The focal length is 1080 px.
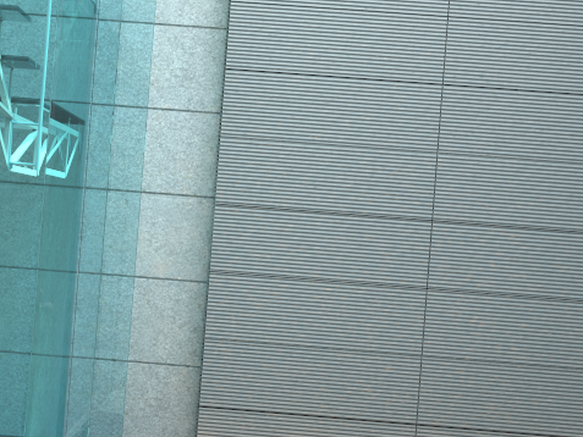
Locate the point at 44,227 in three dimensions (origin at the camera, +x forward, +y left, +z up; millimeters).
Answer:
(3220, 743, -28)

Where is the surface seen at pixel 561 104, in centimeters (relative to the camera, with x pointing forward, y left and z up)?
(500, -122, 52)

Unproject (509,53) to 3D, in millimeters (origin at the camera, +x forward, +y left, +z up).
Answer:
(5001, -984, 752)

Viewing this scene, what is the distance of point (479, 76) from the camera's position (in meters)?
5.00

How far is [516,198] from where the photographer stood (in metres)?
4.99

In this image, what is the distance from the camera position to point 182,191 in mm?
5124

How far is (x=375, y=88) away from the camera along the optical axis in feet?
16.3

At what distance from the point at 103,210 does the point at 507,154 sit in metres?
2.37

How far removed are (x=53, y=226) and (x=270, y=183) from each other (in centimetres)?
184

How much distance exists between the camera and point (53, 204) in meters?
3.22

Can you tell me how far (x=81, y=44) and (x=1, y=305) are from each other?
82 cm

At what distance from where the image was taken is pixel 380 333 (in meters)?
4.96

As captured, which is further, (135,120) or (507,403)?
(507,403)

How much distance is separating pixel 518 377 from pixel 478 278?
48cm

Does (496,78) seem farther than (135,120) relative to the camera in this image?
Yes

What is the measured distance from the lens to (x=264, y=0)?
496 cm

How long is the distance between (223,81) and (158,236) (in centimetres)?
80

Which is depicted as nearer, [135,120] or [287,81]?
[135,120]

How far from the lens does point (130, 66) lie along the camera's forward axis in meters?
4.17

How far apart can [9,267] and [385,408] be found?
228 cm

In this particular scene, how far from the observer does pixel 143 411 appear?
5.11 m
